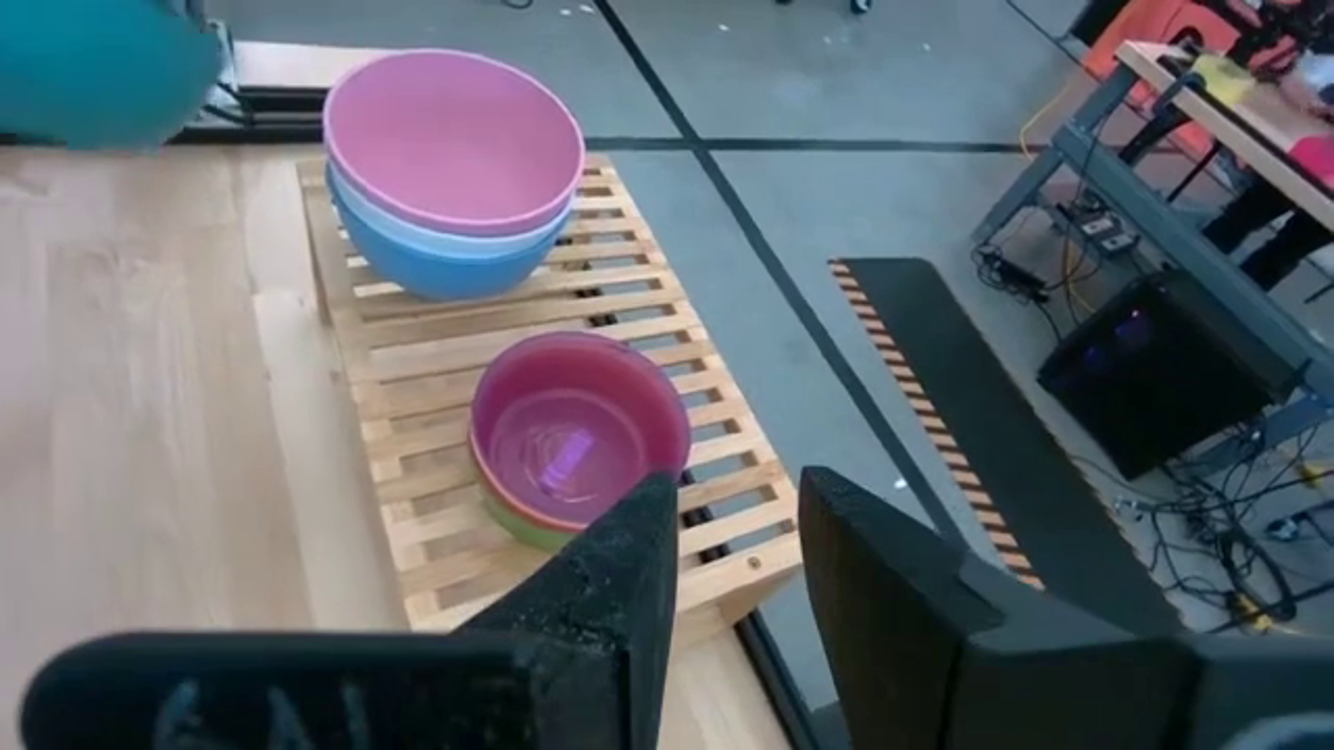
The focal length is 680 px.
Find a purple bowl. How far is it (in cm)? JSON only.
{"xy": [451, 134], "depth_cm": 44.0}
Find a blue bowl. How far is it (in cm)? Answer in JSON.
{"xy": [442, 278], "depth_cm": 39.5}
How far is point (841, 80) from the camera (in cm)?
319.7
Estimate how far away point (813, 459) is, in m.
1.781
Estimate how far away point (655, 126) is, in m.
2.491
